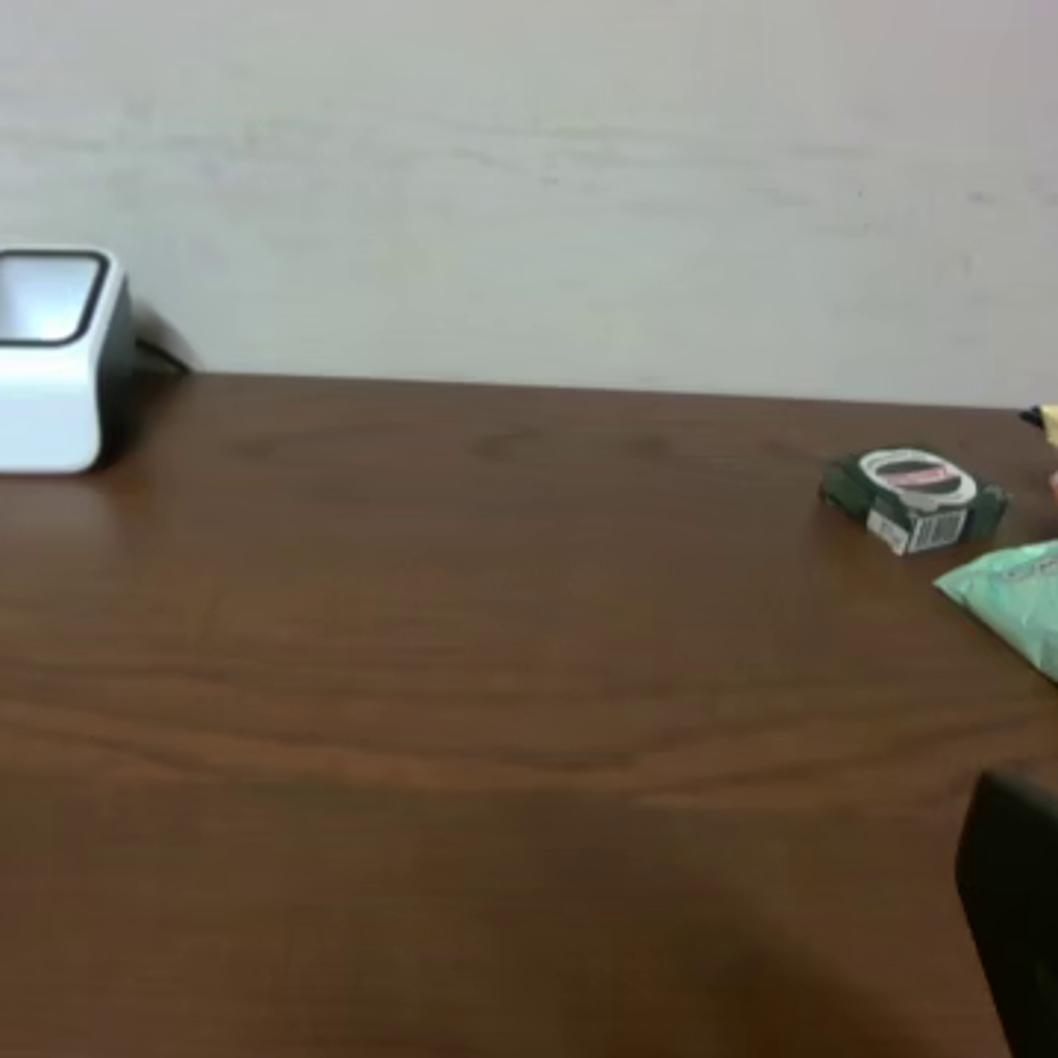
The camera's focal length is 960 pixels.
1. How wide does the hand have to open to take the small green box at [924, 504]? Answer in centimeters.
7.8 centimeters
